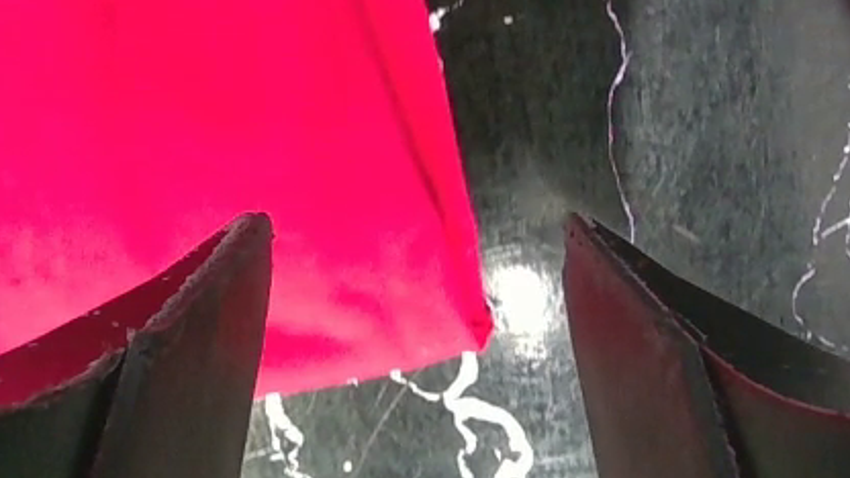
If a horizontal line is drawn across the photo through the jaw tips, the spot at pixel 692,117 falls above it.
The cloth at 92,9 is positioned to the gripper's left.
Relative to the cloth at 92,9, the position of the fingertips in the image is lower.
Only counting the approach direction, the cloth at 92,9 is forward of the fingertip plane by 1.7 in.
